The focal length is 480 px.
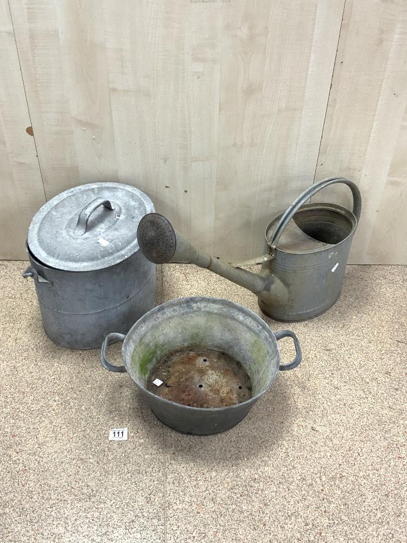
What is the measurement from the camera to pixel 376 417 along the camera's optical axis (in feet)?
5.06

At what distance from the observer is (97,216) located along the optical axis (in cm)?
166

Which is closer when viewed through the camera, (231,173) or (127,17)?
(127,17)

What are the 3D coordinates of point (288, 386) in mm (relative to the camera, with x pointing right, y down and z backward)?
(291, 393, -1636)

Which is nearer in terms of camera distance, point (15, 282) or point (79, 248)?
point (79, 248)

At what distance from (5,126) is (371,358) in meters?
1.58

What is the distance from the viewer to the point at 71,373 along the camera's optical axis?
167 centimetres

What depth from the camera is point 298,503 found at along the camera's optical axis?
1.34 metres

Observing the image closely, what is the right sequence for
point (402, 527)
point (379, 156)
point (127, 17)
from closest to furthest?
point (402, 527), point (127, 17), point (379, 156)

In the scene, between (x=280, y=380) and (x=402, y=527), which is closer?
(x=402, y=527)

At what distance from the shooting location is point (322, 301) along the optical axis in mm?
1831

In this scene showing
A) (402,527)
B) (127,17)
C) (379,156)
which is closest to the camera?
(402,527)

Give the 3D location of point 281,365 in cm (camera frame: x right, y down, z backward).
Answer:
(24, 29, -145)

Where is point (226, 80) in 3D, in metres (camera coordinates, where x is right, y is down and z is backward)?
(0.08, -0.65, -1.64)

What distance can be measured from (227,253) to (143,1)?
102 cm

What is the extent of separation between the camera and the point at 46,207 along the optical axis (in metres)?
1.73

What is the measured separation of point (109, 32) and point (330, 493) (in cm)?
157

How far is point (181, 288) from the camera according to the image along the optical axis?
6.54 ft

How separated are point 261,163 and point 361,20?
1.86 ft

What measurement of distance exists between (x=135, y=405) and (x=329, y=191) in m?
1.10

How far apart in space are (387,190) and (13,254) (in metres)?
1.60

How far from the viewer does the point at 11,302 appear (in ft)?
6.31

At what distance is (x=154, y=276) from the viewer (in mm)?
1816
